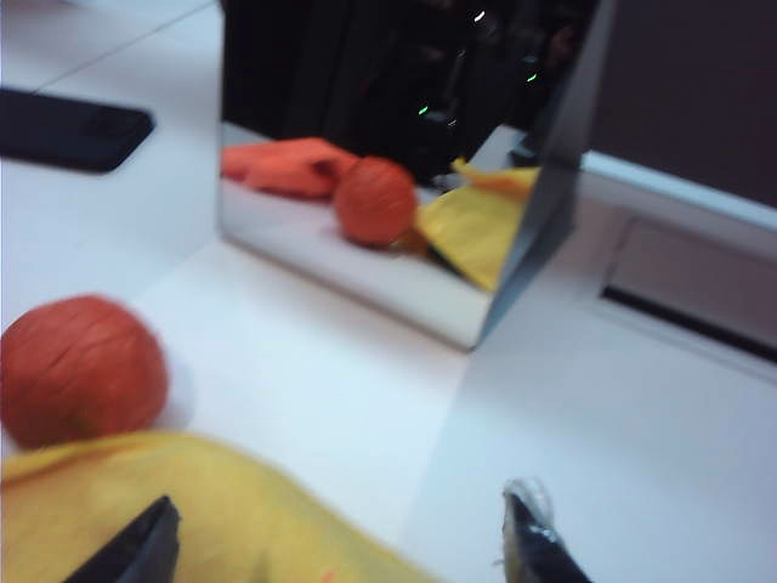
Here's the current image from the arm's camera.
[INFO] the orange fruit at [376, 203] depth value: 31.4 centimeters
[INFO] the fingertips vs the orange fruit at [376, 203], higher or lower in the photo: lower
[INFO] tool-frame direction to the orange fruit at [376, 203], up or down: down
